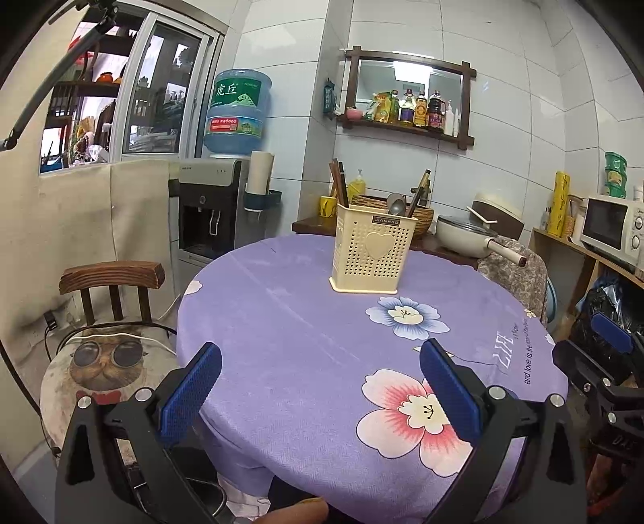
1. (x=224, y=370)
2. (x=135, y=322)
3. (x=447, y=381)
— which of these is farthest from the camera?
(x=135, y=322)

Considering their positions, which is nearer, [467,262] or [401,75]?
[467,262]

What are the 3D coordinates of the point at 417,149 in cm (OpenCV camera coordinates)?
(53.0, -67.3, 117.2)

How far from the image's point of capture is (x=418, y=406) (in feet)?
0.716

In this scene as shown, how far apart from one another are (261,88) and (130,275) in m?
0.881

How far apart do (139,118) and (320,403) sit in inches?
47.82

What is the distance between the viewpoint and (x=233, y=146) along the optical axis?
867 millimetres

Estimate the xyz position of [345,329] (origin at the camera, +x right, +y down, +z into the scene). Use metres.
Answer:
(0.034, 0.083, 0.343)

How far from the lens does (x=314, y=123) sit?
984mm

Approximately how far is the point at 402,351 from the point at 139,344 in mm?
456

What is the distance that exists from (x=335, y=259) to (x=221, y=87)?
881mm

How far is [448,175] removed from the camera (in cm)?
116.2

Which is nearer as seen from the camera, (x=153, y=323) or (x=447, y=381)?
(x=447, y=381)

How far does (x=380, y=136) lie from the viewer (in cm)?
121.3

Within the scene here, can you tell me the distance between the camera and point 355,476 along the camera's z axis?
144 mm

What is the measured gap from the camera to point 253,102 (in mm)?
803

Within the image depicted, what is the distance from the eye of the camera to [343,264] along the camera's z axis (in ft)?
1.437

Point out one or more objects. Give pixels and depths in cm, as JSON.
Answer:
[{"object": "spoon", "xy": [397, 204], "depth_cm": 45.4}, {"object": "purple floral tablecloth", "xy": [306, 323], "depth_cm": 34.7}]
